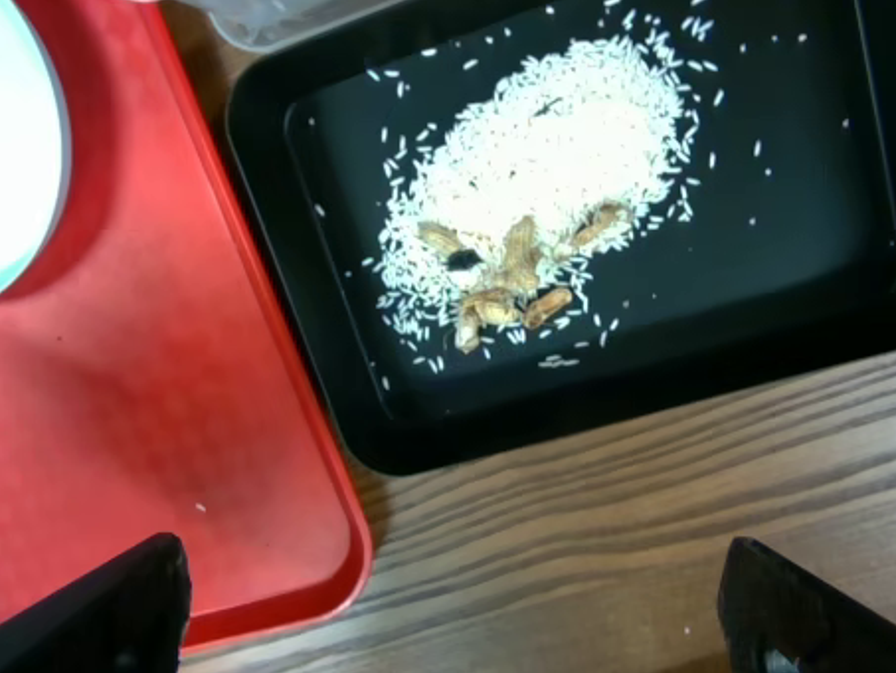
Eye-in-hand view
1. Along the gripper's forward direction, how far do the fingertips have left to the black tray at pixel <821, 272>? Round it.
20 cm
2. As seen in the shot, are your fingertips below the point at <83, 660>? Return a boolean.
false
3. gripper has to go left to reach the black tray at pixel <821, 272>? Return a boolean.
false
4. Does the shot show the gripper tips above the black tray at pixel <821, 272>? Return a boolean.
false
